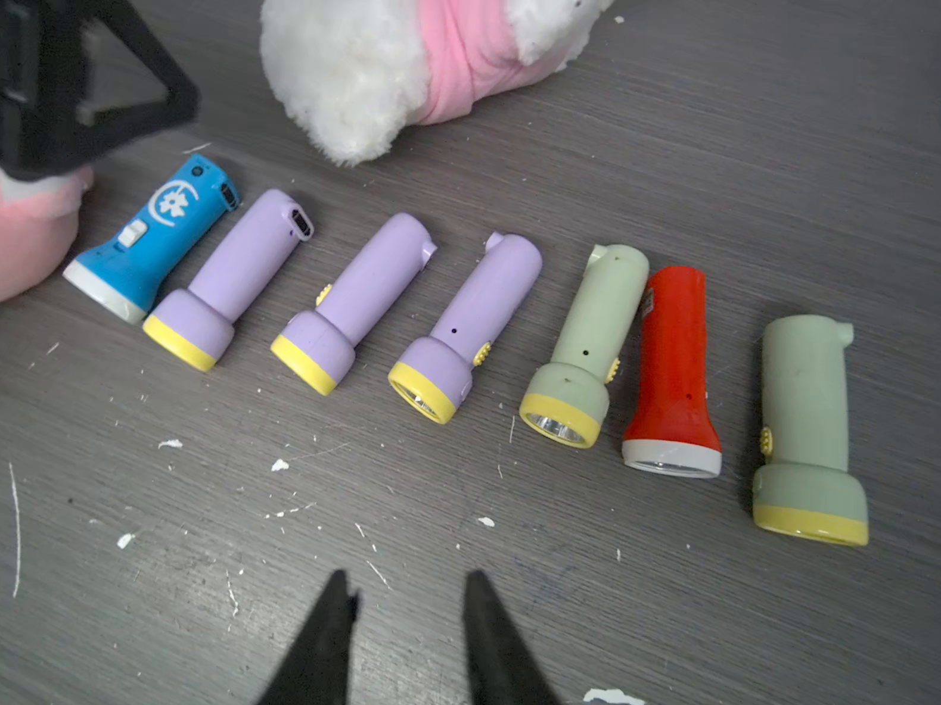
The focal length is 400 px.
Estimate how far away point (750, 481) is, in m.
0.247
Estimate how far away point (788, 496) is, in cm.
21.4
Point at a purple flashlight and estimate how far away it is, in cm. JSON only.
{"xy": [320, 336], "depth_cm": 23.4}
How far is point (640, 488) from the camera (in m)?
0.248
